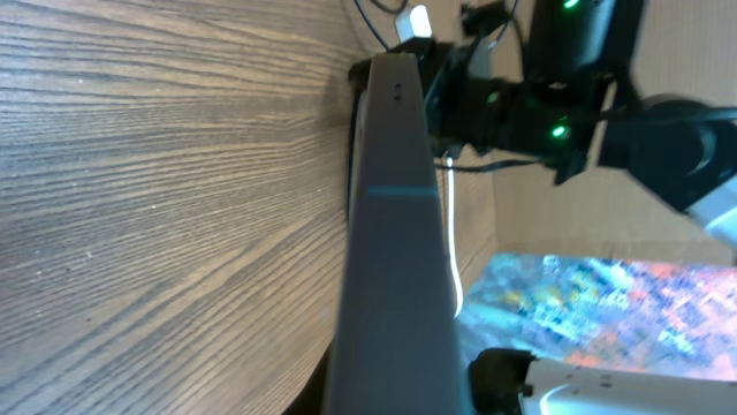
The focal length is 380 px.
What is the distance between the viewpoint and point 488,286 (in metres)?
0.947

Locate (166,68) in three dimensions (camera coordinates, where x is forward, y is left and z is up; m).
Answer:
(0.235, 0.129, 0.088)

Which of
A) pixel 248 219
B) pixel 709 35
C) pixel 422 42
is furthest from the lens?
pixel 709 35

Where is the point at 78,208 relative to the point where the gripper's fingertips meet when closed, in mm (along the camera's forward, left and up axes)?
(100, 153, 34)

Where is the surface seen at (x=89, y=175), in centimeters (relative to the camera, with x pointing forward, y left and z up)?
(19.9, 15.1, 1.7)

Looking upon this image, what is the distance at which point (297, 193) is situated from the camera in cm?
33.4

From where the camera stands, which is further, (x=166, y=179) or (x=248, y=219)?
(x=248, y=219)

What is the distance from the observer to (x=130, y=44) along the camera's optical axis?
8.58 inches

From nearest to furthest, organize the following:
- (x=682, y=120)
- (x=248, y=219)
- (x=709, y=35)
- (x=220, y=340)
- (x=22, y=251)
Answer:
(x=22, y=251) → (x=682, y=120) → (x=220, y=340) → (x=248, y=219) → (x=709, y=35)

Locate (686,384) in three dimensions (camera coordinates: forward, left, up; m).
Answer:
(0.307, -0.263, -0.146)

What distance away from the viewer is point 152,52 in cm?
22.8

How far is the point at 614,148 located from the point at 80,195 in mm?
319

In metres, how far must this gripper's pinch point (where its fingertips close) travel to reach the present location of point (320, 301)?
0.273

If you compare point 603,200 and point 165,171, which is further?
point 603,200

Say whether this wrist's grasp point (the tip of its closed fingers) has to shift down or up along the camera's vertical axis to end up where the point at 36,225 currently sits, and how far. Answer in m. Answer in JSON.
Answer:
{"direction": "up", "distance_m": 0.025}

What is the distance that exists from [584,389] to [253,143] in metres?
0.349

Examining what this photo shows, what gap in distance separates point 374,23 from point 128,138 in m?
0.326

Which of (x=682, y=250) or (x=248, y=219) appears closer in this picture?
(x=248, y=219)

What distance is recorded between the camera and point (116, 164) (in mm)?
211

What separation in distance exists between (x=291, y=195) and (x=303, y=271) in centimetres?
7.0

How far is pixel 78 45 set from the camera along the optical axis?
0.643 feet

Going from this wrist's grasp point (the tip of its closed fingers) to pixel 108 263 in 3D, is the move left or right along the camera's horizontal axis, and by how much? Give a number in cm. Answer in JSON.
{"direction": "left", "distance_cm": 14.4}

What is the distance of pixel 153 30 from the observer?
0.229 metres

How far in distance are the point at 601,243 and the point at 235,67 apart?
800mm

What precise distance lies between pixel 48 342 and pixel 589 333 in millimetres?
971

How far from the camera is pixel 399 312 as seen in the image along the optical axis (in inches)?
2.16

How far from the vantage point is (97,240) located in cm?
20.3
